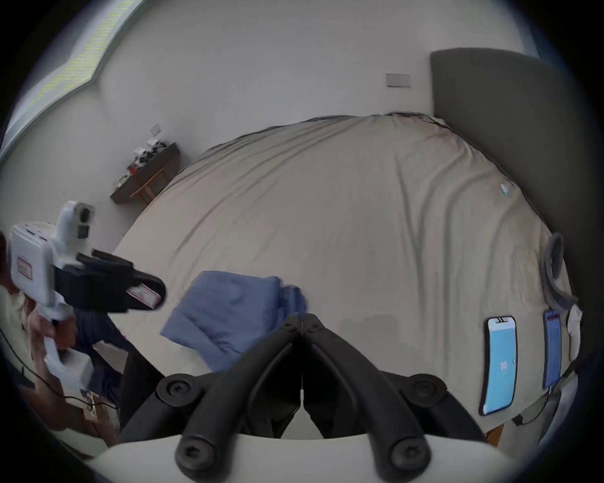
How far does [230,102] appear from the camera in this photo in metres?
1.04

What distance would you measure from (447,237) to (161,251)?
0.83m

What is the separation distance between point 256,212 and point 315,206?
0.17m

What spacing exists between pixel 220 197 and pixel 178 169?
1612 mm

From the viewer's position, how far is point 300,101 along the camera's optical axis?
1011mm

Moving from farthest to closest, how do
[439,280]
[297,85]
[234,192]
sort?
1. [297,85]
2. [234,192]
3. [439,280]

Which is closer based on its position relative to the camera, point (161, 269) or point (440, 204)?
point (440, 204)

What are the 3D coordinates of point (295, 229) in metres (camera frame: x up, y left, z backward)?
(0.028, 0.014, -0.409)

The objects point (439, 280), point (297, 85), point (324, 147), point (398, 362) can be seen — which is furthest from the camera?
point (297, 85)

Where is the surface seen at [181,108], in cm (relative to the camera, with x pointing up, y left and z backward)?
(119.3, 107.2, -105.0)

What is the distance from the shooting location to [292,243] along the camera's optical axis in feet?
1.26

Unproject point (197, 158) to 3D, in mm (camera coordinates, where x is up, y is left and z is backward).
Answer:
(712, 895, -1259)

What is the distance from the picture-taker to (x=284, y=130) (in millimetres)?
1051

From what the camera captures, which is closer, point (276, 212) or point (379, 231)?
point (379, 231)

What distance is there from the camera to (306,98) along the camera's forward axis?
3.230 feet

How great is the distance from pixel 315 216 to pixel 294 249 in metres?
0.10

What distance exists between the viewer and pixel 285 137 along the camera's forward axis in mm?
936

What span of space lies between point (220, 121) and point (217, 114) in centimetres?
6.6

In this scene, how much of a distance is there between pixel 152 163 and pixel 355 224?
5.864 ft

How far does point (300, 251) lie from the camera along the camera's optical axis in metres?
0.37

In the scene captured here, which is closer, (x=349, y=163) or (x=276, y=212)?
(x=276, y=212)

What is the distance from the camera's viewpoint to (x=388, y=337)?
0.22 metres

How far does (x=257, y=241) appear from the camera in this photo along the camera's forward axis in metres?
0.41
